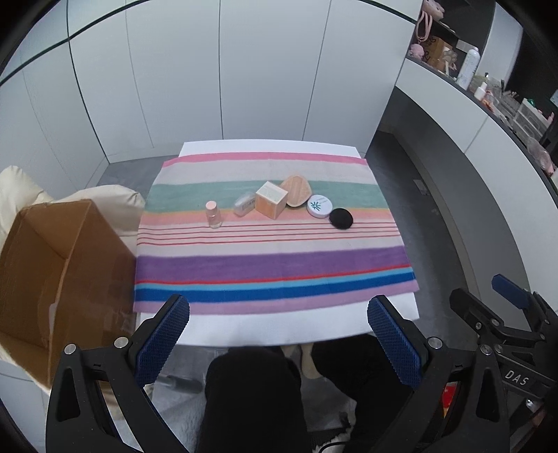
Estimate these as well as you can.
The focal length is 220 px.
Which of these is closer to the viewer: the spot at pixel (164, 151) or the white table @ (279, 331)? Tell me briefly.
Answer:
Should be the white table @ (279, 331).
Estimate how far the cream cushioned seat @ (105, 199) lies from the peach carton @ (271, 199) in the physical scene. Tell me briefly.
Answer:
Approximately 37.8 centimeters.
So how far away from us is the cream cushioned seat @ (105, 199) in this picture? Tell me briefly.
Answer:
Approximately 36.1 centimeters.
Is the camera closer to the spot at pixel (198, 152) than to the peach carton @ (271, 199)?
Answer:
no
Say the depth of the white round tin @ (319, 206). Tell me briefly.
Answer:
45.6 centimeters or so.
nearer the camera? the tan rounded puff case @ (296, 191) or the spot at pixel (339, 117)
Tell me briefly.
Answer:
I'd say the tan rounded puff case @ (296, 191).
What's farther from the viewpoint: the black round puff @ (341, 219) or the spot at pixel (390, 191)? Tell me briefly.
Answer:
The spot at pixel (390, 191) is the more distant one.
